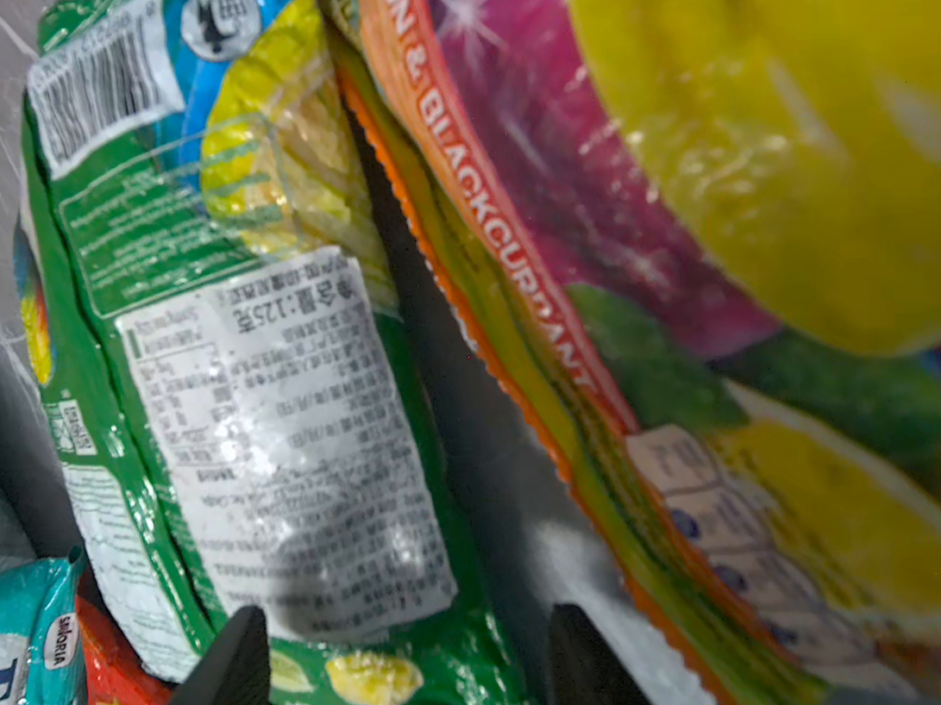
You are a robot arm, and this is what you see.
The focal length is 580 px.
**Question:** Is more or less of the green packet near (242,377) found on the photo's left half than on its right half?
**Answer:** More.

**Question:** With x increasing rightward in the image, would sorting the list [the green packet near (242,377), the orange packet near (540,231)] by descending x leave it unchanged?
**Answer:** No.

